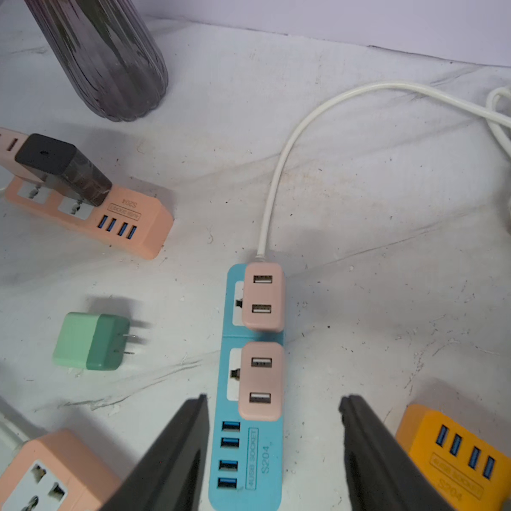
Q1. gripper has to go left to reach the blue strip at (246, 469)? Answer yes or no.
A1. yes

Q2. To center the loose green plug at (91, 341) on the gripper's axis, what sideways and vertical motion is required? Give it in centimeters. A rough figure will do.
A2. It's 15 centimeters to the left and 8 centimeters down in the gripper's frame.

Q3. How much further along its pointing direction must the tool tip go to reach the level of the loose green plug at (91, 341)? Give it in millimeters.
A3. About 112 millimeters, forward only.

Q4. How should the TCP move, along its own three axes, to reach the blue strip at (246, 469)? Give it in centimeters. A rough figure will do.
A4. Using the gripper's own axes, the move from the fingertips to the blue strip at (246, 469) is 2 centimeters to the left, 12 centimeters down and 5 centimeters forward.

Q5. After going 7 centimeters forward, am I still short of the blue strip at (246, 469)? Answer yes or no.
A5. no

